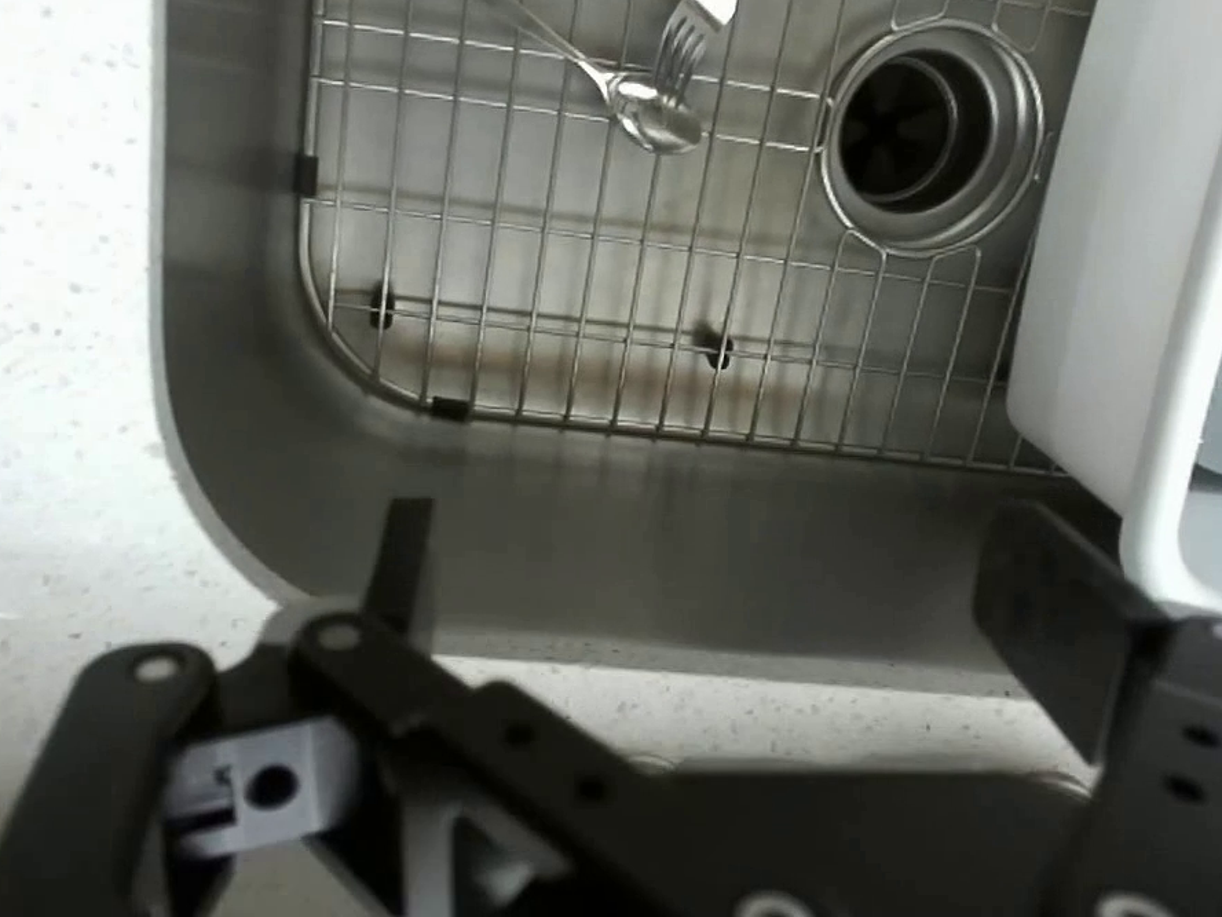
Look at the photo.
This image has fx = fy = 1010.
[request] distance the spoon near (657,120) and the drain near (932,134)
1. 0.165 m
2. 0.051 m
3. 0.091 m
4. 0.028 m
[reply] 1.
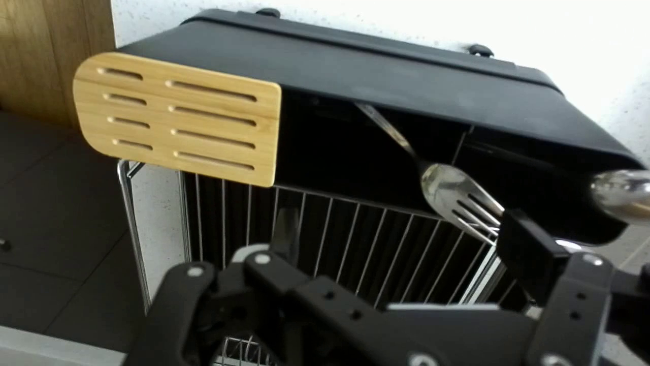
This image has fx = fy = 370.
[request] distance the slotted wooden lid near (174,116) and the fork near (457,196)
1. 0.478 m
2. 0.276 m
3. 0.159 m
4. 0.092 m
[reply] 3.
